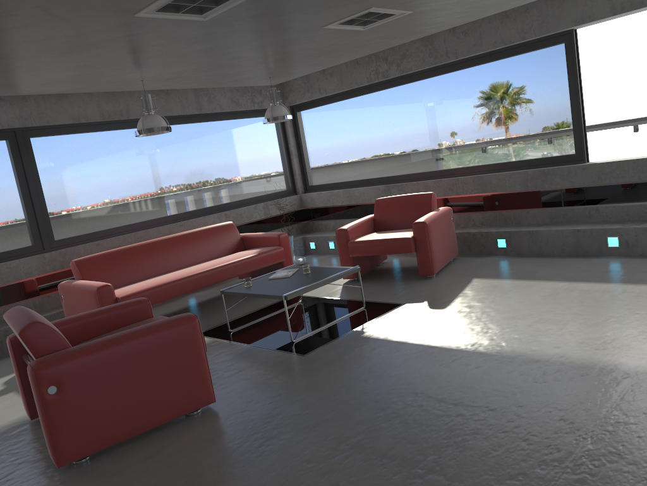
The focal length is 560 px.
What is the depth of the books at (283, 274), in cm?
579.5
